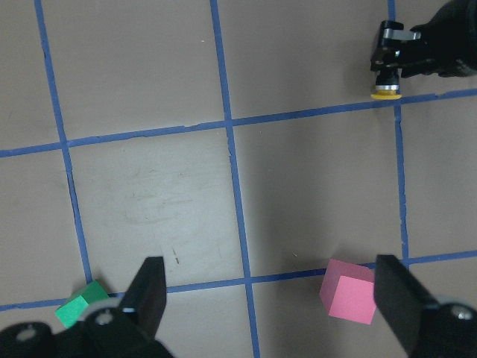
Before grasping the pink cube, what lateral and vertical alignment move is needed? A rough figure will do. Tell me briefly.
Translate 12 cm right and 16 cm down.

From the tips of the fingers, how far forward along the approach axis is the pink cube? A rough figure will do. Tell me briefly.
Around 28 cm to go.

